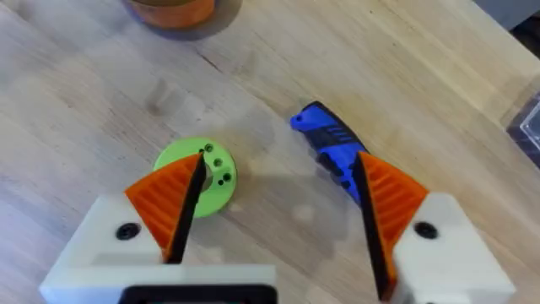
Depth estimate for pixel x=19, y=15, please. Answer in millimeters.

340 mm from the camera.

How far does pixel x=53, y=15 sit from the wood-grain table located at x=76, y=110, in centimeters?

About 11.1 cm.

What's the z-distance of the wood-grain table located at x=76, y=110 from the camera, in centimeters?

About 33.9 cm from the camera.

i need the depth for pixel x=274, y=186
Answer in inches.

The depth is 14.6 in.

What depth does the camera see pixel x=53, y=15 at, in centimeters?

34.6 cm from the camera.

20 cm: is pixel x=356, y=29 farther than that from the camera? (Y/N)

Y

